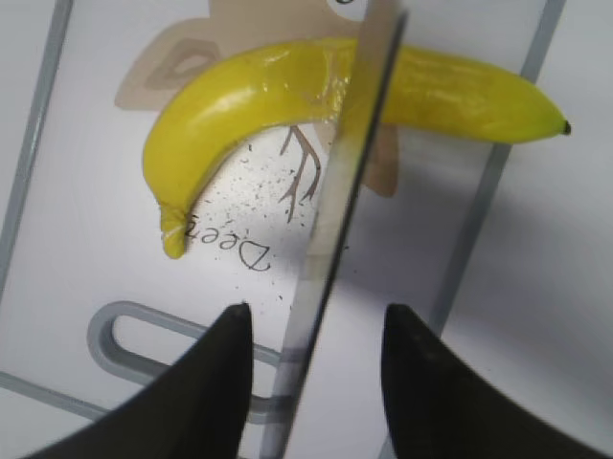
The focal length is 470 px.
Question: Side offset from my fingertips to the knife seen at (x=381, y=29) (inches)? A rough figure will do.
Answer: 1 in right

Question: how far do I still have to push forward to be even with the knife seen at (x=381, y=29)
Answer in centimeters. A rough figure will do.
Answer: 13 cm

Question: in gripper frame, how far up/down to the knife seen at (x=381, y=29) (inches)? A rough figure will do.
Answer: 3 in up

